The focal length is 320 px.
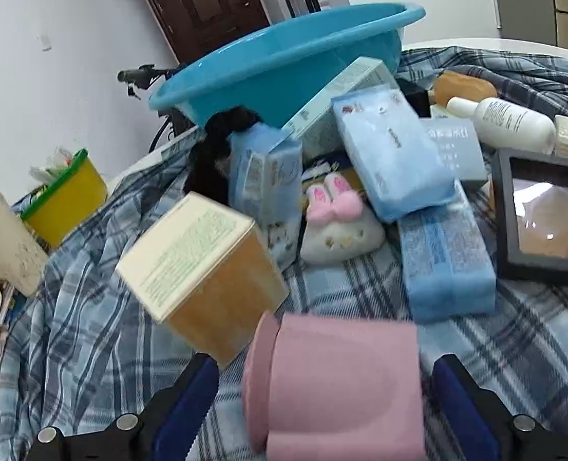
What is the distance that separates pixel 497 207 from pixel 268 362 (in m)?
0.126

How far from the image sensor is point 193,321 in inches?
4.89

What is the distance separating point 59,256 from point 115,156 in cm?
112.2

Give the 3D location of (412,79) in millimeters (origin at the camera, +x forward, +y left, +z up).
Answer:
(328, -146, 189)

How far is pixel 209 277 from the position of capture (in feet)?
0.406

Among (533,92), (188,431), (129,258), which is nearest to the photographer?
(188,431)

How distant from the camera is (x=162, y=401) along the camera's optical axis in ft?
0.254

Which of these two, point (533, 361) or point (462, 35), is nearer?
point (533, 361)

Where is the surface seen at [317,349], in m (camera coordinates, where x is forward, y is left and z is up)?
(0.103, -0.011, -0.041)

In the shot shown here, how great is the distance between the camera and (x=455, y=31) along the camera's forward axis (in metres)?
1.333

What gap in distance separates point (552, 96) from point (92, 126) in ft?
4.709

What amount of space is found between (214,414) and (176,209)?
10.5 centimetres

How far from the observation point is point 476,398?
0.068m

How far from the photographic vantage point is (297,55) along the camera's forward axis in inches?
8.31

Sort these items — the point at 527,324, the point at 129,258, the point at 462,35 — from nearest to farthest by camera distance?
the point at 527,324 → the point at 129,258 → the point at 462,35

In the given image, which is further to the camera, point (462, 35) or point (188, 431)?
point (462, 35)

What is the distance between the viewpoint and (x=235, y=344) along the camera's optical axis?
0.476ft

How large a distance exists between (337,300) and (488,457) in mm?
108

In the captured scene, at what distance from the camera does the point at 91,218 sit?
33.5 centimetres

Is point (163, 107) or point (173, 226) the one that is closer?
point (173, 226)

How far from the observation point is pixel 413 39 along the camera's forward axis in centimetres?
136.7

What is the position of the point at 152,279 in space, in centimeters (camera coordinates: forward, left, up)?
(12.9, 5.8, -2.0)
